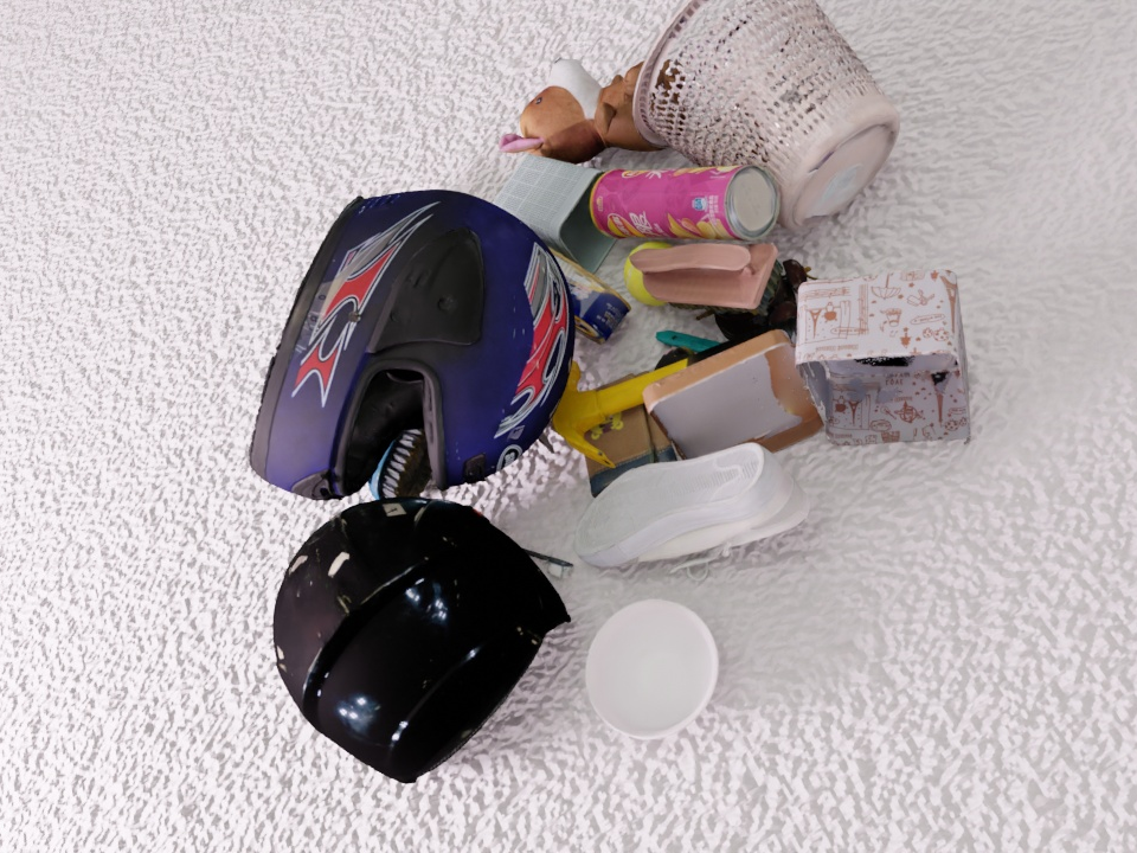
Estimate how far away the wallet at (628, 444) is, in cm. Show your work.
Opposite edges: (590, 492), (678, 452)
True size across the view ≈ 9.6 cm
Apparent size = √((678 − 590)² + (492 − 452)²) = 97 px
Focal length ≈ 1090 px
Distance = focal length × true size / apparent size = 1090 × 9.6 / 97 = 107.9 cm
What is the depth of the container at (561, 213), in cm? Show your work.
Opposite edges: (512, 173), (615, 241)
True size across the view ≈ 13.3 cm
Apparent size = √((615 − 512)² + (241 − 173)²) = 123 px
Distance = focal length × true size / apparent size = 1090 × 13.3 / 123 = 117.9 cm
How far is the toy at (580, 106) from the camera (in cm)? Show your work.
Opposite edges: (500, 147), (636, 124)
True size across the view ≈ 15.2 cm
Apparent size = √((636 − 500)² + (147 − 124)²) = 138 px
Distance = focal length × true size / apparent size = 1090 × 15.2 / 138 = 120.1 cm
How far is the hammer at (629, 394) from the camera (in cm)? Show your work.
Opposite edges: (551, 428), (807, 394)
True size across the view ≈ 24.4 cm
Apparent size = √((807 − 551)² + (428 − 394)²) = 258 px
Distance = focal length × true size / apparent size = 1090 × 24.4 / 258 = 103.1 cm
